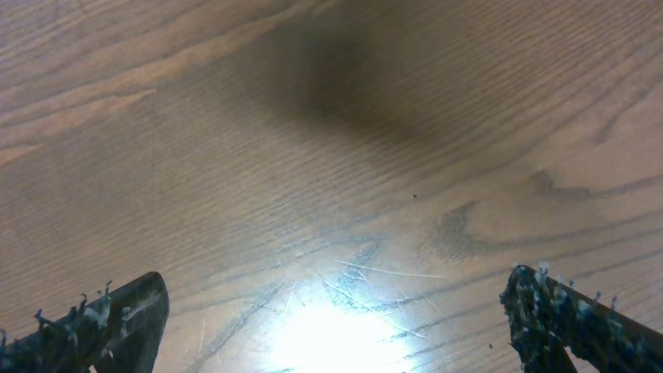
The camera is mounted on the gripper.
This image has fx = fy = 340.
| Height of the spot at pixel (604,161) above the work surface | 0.0 cm |
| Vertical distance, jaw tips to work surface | 15.9 cm |
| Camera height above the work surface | 25.5 cm |
